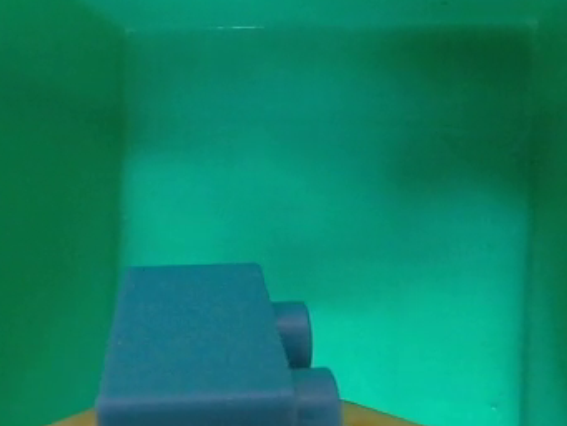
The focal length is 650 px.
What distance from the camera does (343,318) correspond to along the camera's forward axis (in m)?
0.160

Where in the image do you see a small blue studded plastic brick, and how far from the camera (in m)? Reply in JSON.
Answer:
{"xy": [192, 425], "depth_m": 0.062}

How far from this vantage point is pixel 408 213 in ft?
0.515

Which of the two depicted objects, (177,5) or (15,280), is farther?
(177,5)

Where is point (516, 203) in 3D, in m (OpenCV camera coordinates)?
(0.053, -0.002, 0.154)

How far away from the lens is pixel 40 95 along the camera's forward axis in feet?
0.396

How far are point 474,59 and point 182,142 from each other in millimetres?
73

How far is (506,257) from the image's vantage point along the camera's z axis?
155 millimetres

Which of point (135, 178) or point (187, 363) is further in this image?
point (135, 178)

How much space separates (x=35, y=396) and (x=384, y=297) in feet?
0.268

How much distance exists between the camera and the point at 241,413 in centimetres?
6.2

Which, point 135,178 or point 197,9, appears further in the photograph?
point 135,178

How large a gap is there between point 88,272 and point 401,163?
77 mm

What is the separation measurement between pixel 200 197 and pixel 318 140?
0.107ft

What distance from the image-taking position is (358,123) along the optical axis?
0.158 meters

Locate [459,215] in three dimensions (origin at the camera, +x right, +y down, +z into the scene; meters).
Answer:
(0.040, 0.000, 0.156)

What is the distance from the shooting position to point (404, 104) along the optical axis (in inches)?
6.15

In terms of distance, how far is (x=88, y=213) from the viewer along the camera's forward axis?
14.5 cm
